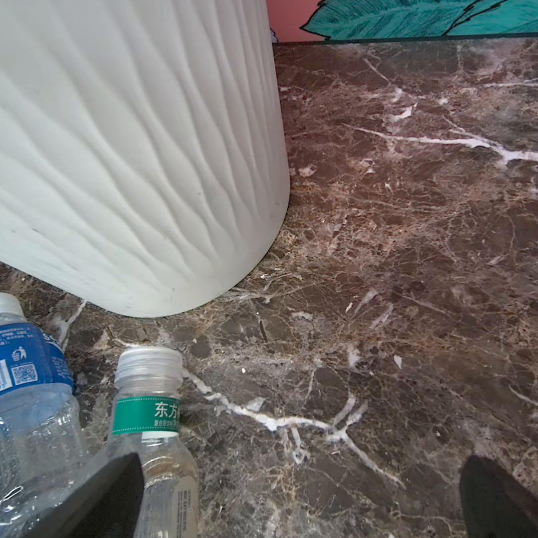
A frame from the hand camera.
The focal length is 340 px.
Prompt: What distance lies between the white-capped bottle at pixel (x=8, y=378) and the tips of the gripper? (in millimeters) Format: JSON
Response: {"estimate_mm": 207}

